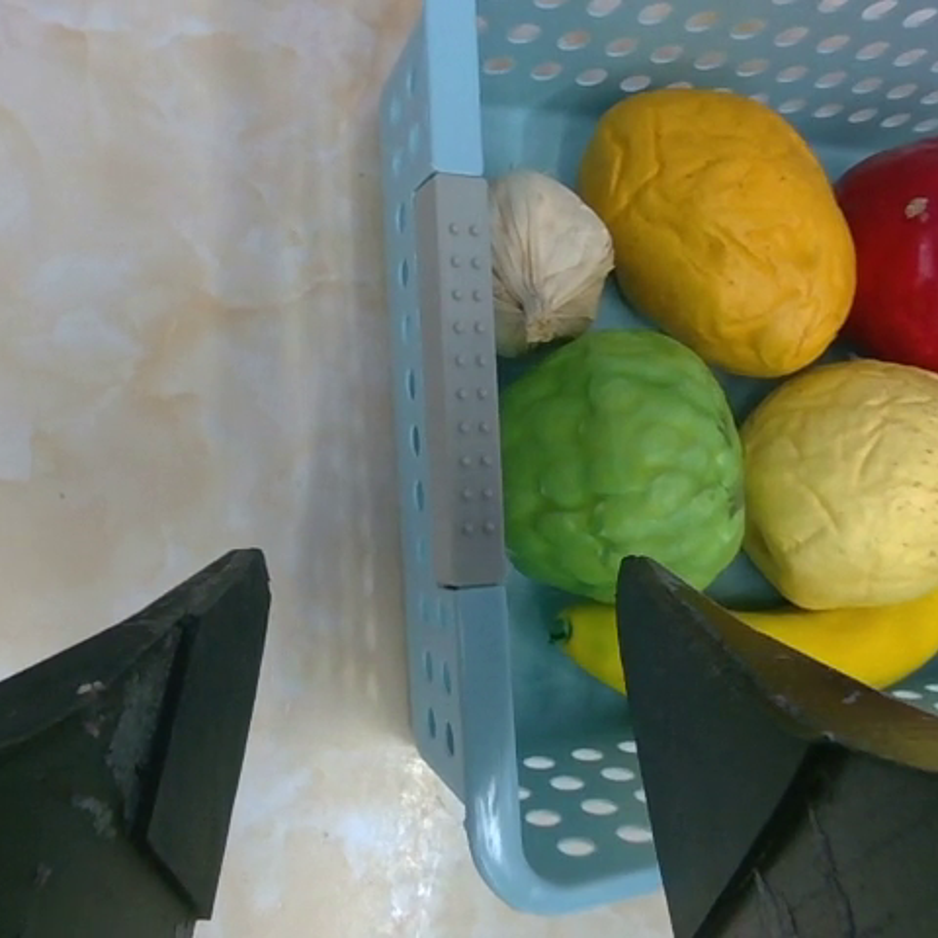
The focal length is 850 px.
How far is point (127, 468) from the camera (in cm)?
21.9
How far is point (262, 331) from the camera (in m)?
0.23
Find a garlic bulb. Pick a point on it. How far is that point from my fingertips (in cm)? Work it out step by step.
Where the fingertips would meet: at (435, 579), depth: about 14.9 cm
Garlic bulb: at (552, 239), depth: about 21.4 cm
Forward = object depth - fingertip depth = 21.4 - 14.9 = 6.5 cm
Right of the fingertips: about 2.9 cm
Down from the fingertips: about -7.7 cm
Distance = sqrt(forward^2 + right^2 + down^2) = sqrt(6.5^2 + 2.9^2 + (-7.7)^2) = 10.5 cm
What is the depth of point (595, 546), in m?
0.20
